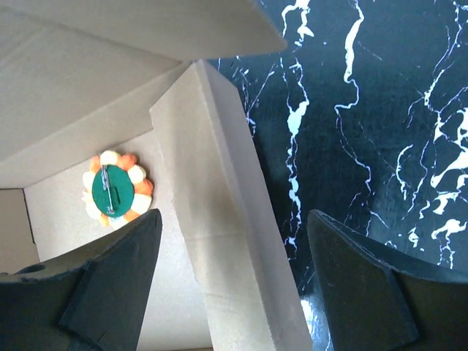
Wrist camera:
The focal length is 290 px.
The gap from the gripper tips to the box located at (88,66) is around 9.7 centimetres.
